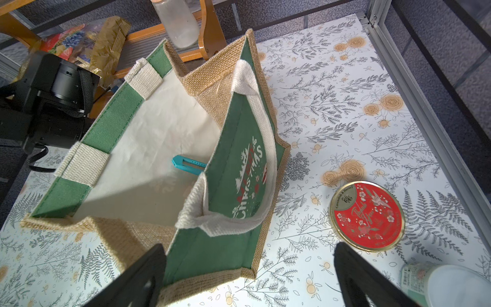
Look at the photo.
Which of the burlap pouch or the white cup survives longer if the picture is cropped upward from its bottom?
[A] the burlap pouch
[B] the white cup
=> A
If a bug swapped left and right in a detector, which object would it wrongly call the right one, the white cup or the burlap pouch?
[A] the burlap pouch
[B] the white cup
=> A
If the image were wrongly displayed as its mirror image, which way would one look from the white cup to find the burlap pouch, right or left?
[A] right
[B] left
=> A
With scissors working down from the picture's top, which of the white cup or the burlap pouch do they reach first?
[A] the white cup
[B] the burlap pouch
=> B
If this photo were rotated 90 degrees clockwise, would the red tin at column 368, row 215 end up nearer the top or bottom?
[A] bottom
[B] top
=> A
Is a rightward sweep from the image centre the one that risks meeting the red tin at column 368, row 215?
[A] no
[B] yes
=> B
